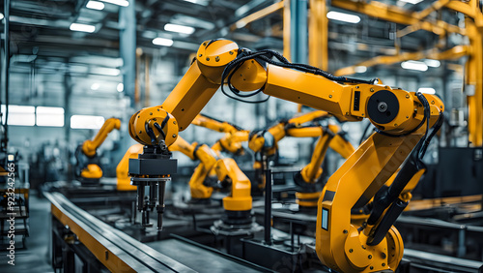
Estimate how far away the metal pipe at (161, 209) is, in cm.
211.7
